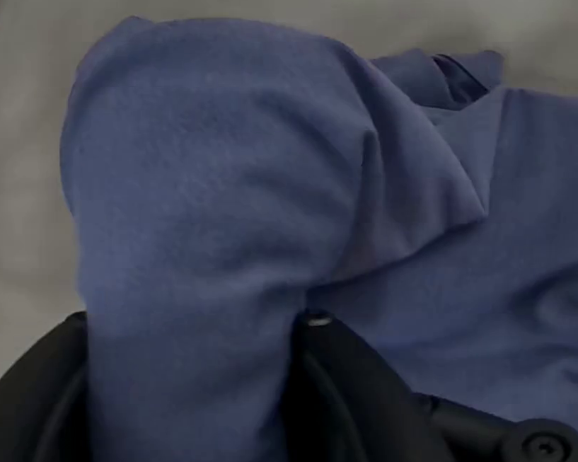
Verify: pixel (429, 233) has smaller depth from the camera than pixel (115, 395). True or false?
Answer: false
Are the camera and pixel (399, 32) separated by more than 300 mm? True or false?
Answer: false
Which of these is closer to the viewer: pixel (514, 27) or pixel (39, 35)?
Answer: pixel (514, 27)
